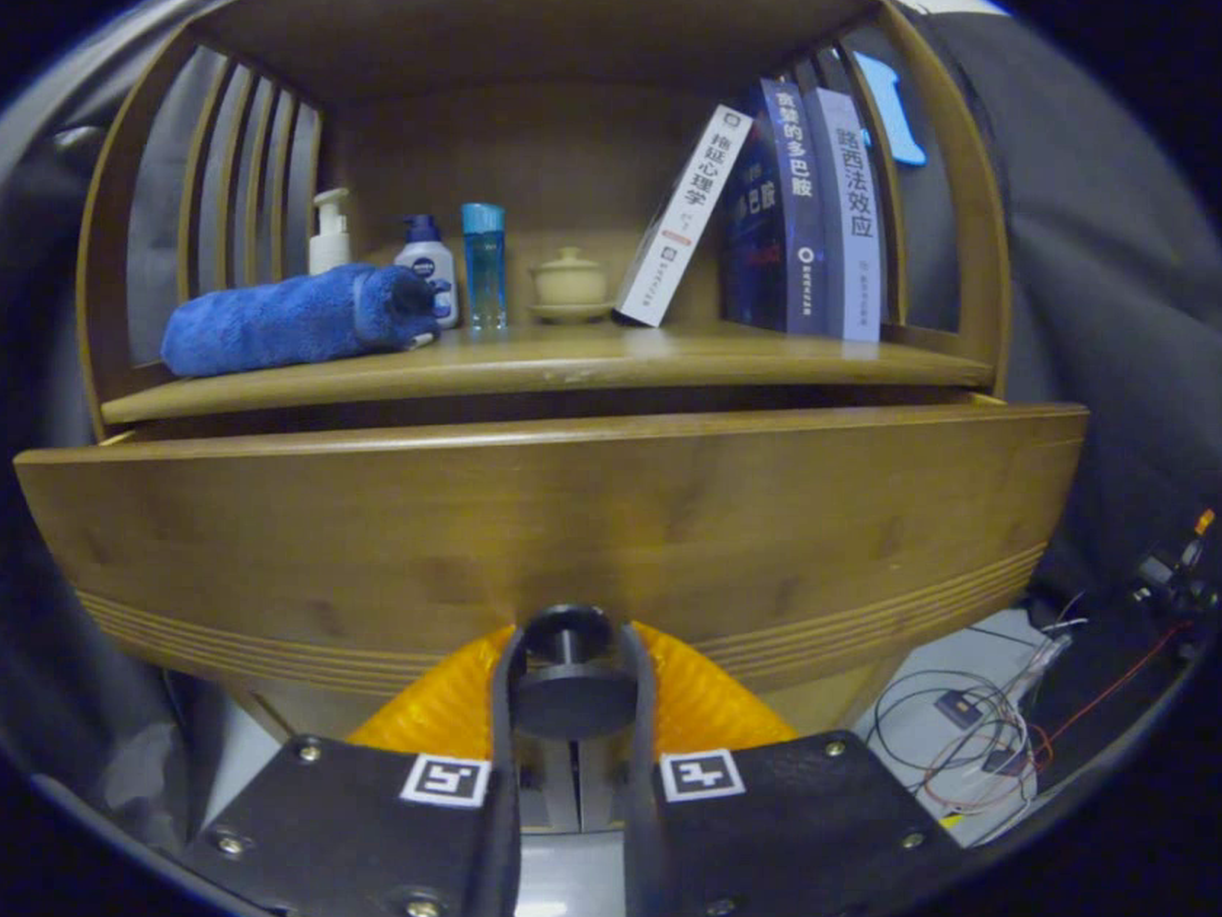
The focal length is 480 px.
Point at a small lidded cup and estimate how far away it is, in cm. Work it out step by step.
Pixel: (570, 281)
Endpoints: (534, 285), (607, 285)
Size in the image = 607 - 534 = 73 px
Real size: about 6.6 cm
Distance = focal length * real size / size in the image = 480 * 6.6 / 73 = 43.4 cm
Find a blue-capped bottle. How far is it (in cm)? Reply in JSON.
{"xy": [426, 261], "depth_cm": 41.4}
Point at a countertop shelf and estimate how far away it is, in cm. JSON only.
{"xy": [566, 361], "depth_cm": 19.2}
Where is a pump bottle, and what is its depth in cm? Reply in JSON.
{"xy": [329, 236], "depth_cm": 37.6}
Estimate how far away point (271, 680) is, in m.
0.154
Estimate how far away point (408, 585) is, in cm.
14.1
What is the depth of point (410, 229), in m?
0.408
